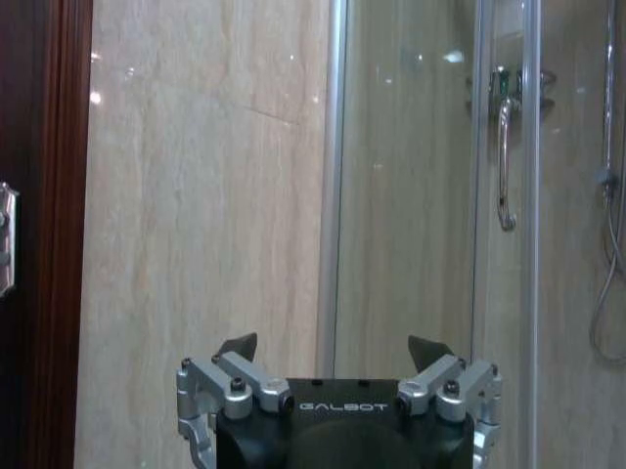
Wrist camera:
Say the depth of the surface at (460, 194). [millimeters] A rough figure will do. 548 millimetres
The surface at (386, 333) is how far from the camera? [millimeters] A rough figure will do. 663 millimetres
Estimate how far from the lens the surface at (328, 373) is. [millimeters] A rough figure will do. 733 millimetres
From the camera, how far is the surface at (60, 141)? [millimeters] A rough figure will do. 483 millimetres
Which of the surface at (339, 300) and the surface at (127, 55) is the camera farther from? the surface at (339, 300)
The surface at (485, 28) is how far from the camera? [millimeters] A rough figure will do. 525 millimetres
